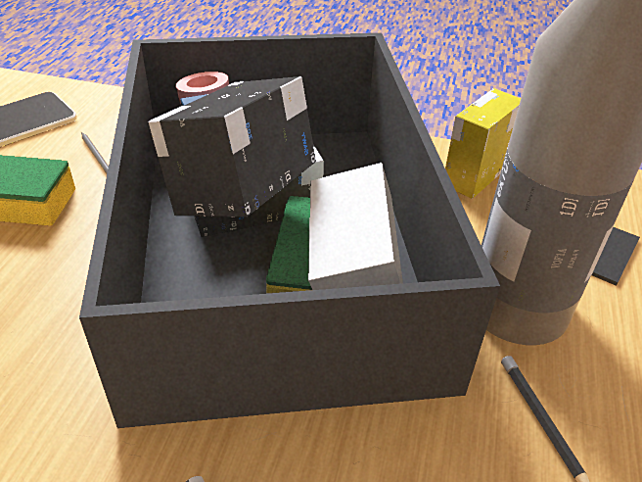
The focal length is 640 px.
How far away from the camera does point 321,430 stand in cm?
45.8

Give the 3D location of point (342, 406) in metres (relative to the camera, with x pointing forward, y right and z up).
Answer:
(0.473, 0.016, -0.123)

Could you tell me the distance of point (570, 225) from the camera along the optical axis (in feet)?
1.438

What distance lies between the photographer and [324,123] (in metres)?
0.742

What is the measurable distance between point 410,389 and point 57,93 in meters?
0.602

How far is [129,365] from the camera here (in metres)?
0.410

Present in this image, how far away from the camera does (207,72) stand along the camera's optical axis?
661mm

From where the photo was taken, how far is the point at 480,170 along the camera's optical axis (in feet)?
2.122

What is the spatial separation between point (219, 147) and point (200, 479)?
0.737 ft

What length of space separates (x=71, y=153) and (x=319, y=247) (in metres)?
0.373

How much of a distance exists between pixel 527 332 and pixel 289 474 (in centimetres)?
22.4

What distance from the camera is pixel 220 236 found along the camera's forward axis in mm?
609

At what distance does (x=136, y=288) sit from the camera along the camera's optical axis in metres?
0.526

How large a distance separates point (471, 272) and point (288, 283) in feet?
0.492

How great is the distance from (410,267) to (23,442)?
344 mm

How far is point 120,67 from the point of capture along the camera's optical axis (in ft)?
8.759

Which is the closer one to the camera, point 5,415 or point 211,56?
point 5,415

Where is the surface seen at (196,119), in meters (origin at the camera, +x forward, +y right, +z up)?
(0.444, -0.087, 0.085)

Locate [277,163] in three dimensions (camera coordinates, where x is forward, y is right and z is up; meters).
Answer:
(0.500, -0.034, 0.061)
